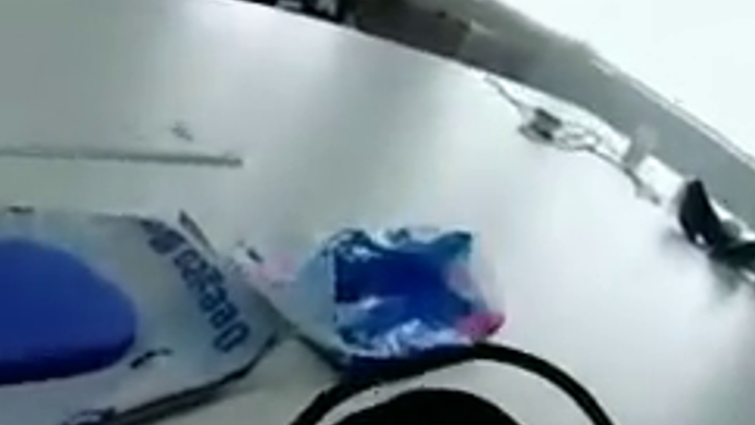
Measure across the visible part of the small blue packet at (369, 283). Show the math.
Actual size ~ 6.6 cm
Edge pixels: (360, 230), (384, 362)
Size in pixels = sqrt((384 - 360)**2 + (362 - 230)**2) = 134 px
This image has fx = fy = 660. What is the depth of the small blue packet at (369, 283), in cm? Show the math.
Depth = focal length * actual size / size in pixels = 660 * 6.6 / 134 = 32.5 cm
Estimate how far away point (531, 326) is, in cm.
41.7
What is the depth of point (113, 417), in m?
0.215
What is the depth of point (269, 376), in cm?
27.8
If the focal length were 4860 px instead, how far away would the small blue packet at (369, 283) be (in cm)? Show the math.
Depth = focal length * actual size / size in pixels = 4860 * 6.6 / 134 = 239.4 cm
